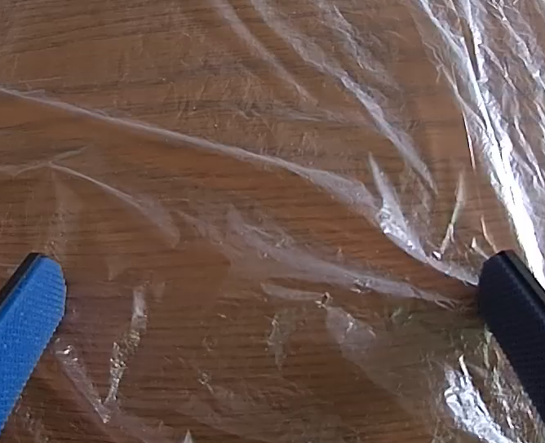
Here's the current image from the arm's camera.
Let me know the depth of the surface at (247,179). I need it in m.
approximately 0.127 m
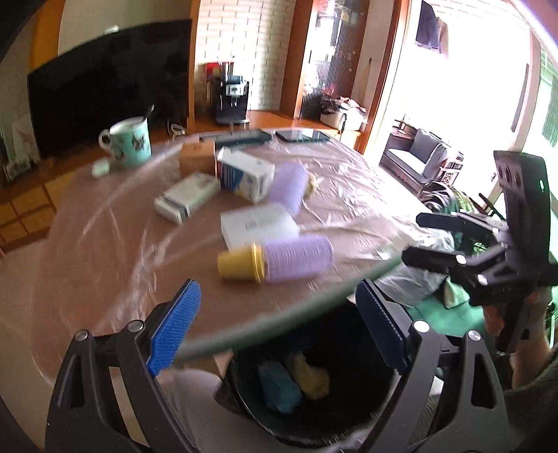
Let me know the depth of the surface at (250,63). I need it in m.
approximately 1.390 m
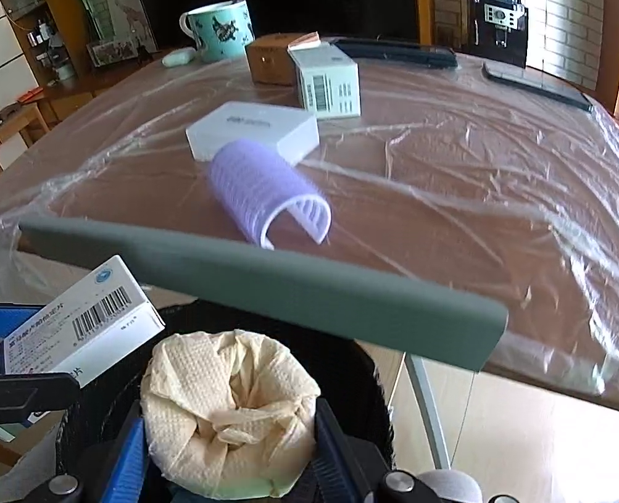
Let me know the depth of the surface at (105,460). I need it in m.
approximately 0.070 m
